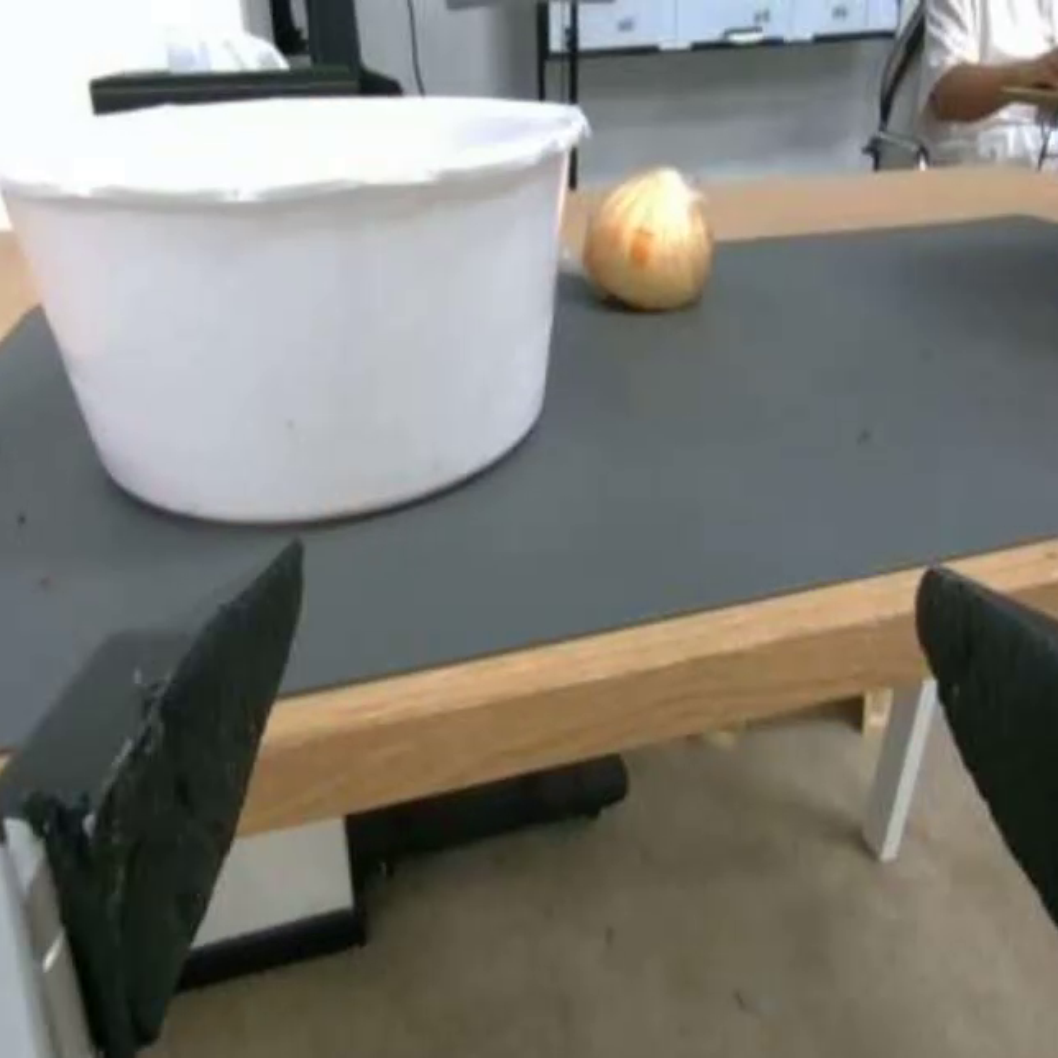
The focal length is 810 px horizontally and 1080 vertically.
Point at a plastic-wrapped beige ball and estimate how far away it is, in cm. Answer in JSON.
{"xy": [646, 243], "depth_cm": 45.8}
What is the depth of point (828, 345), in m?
0.438
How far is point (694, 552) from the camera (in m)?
0.280
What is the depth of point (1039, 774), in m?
0.097
